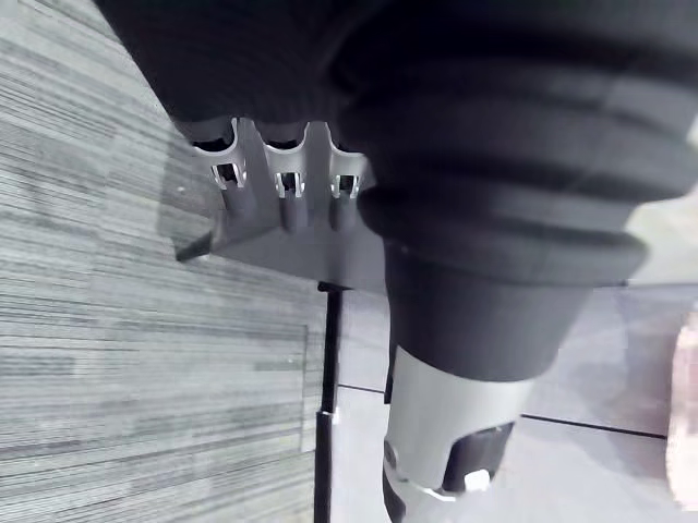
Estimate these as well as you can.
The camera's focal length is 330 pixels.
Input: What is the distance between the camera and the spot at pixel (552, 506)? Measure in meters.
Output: 0.499 m
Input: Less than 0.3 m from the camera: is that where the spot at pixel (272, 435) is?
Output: no
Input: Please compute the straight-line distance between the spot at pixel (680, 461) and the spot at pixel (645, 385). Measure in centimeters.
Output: 9.2 cm
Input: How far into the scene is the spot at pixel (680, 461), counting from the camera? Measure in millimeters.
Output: 397 mm
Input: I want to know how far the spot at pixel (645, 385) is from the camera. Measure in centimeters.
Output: 44.4 cm
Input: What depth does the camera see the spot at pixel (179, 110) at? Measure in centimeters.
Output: 8.3 cm
